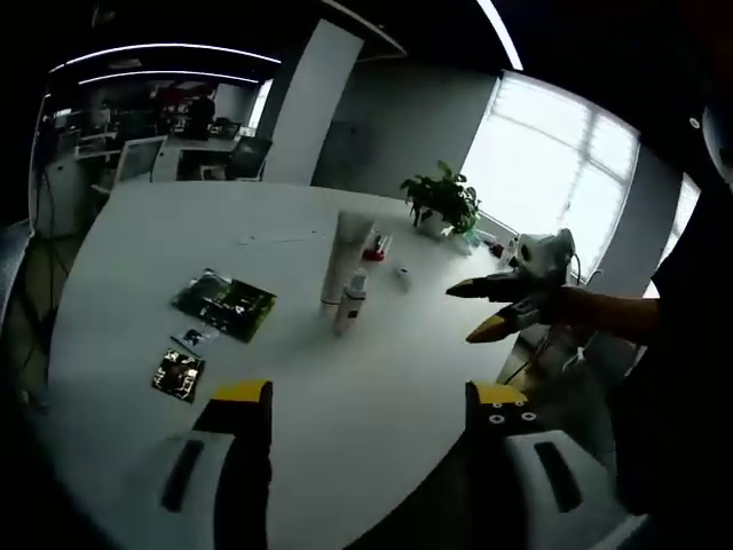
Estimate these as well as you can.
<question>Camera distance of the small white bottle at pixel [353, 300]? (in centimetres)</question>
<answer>34.4cm</answer>
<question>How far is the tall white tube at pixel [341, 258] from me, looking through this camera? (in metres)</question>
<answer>0.352m</answer>
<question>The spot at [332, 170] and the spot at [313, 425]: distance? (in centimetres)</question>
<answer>388.4cm</answer>
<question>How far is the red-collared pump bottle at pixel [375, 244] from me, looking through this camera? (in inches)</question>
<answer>15.0in</answer>
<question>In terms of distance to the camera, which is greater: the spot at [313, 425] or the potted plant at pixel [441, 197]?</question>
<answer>the potted plant at pixel [441, 197]</answer>
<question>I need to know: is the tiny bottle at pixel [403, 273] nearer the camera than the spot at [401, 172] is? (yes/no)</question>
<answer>yes</answer>
